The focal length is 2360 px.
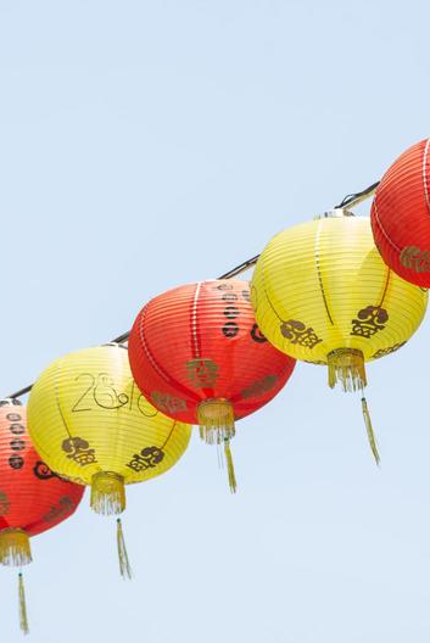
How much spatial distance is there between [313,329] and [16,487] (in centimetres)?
216

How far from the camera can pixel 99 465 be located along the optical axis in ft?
40.4

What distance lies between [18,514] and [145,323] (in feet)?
4.96

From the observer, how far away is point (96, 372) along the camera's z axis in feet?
40.5

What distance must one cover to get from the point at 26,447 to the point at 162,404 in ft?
3.70

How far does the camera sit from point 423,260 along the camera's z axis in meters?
11.0

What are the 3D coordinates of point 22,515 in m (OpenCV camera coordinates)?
(-1.04, 1.05, 12.74)

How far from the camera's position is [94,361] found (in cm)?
1239

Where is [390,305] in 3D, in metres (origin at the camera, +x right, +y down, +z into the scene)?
(0.86, -0.08, 11.52)

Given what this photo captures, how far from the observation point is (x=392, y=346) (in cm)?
1169

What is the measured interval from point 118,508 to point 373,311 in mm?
1869

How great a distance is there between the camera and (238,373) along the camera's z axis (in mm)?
11843

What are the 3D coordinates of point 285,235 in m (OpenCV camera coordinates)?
(0.35, -0.42, 11.55)

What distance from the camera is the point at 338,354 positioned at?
454 inches

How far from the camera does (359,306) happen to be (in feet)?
37.5

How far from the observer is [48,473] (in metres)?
12.7

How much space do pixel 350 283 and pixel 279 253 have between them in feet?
1.24

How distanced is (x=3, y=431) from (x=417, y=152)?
3.03m
